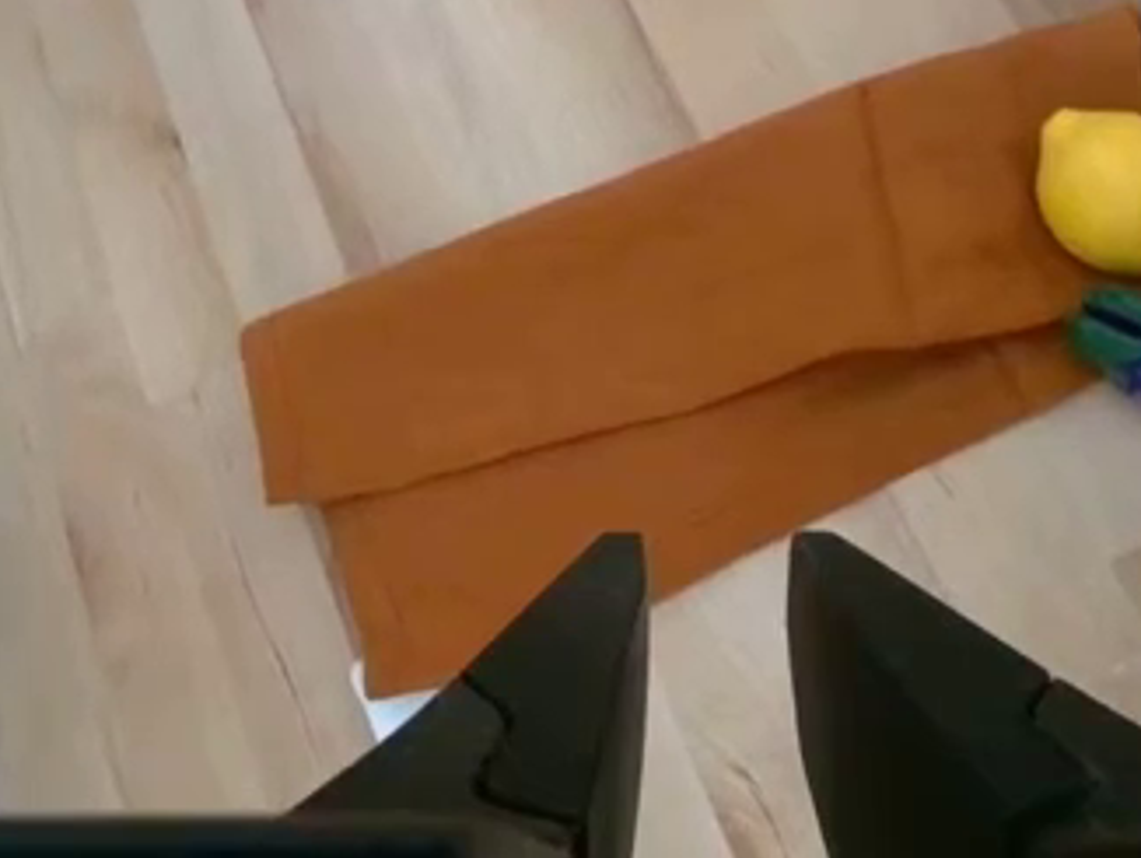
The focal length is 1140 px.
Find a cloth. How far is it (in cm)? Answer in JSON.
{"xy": [670, 341], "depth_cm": 37.9}
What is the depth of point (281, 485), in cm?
38.5
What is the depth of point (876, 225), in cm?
36.5
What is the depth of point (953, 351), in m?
0.358
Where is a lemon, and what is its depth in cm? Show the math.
Position in the image: (1121, 194)
Opposite edges: (1121, 110), (1121, 274)
Apparent size = 274 − 110 = 164 px
True size ≈ 4.9 cm
Distance from the camera = focal length × true size ÷ apparent size = 1140 × 4.9 ÷ 164 = 34.1 cm
